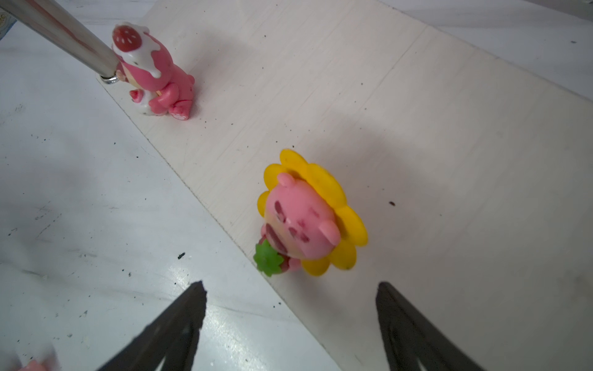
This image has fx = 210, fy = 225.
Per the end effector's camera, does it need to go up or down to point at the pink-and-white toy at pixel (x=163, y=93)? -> Up
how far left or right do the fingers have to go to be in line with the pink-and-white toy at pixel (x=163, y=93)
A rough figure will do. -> Left by 9 centimetres
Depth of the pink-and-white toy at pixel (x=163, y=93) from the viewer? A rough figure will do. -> 15 centimetres
